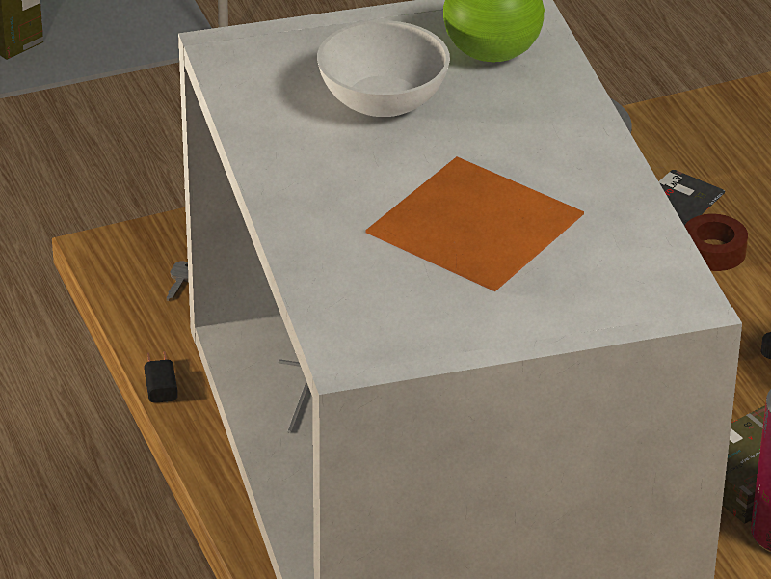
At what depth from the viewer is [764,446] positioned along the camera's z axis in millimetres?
2092

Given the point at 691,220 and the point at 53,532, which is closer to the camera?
the point at 691,220

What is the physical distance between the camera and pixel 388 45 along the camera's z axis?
2.12 metres

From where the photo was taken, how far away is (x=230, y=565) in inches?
83.72

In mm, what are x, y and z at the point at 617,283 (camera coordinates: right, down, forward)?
(155, -4, 1931)

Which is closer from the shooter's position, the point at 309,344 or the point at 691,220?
the point at 309,344

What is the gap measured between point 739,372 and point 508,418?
45.8cm

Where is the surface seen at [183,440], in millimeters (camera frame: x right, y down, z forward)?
(-156, 116, 2235)

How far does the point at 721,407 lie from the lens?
6.365ft

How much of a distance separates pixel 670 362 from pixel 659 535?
0.512 ft

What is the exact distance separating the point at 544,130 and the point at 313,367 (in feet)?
1.01

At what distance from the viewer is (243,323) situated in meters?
2.32

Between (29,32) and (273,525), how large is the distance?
193.3 centimetres

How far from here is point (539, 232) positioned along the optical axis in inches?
77.57

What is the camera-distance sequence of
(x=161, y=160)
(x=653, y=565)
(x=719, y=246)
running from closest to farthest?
(x=653, y=565)
(x=719, y=246)
(x=161, y=160)

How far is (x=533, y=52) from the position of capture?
214.7 cm

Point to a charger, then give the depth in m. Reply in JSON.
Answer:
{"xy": [160, 380], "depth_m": 2.265}

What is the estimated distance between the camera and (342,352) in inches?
73.67

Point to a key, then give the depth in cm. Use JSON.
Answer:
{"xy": [179, 276], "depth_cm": 239.0}
